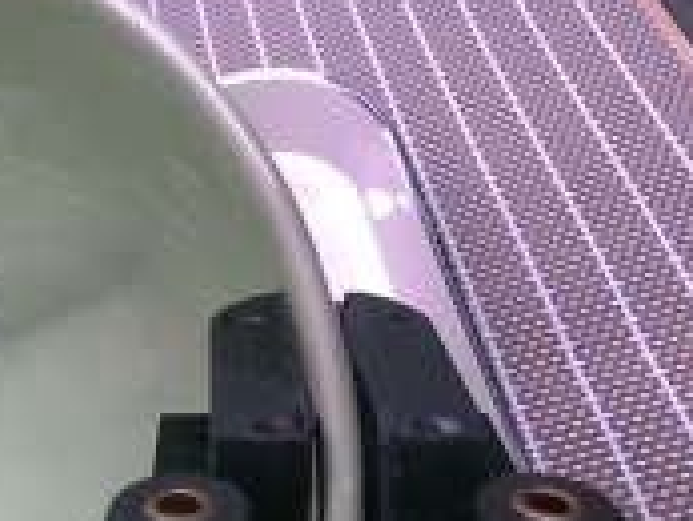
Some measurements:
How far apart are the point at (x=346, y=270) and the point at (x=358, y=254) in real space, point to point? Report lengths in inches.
Straight line: 0.2in.

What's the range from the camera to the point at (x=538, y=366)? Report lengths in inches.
Around 6.5in.

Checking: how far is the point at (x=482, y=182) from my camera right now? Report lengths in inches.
Maybe 7.6in.

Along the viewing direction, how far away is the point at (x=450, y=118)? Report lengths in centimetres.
It's about 20.6cm away.

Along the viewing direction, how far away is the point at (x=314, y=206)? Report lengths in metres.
Estimated at 0.192m.

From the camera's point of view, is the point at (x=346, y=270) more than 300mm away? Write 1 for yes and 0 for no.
0

